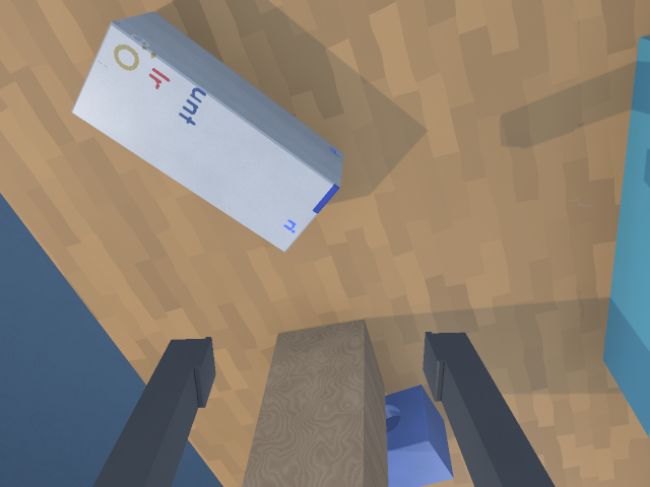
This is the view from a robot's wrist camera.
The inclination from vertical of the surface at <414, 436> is 0 degrees.
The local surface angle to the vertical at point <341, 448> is 0 degrees.
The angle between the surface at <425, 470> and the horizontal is 0 degrees.
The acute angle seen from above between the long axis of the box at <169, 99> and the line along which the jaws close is 37 degrees.
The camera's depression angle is 59 degrees.
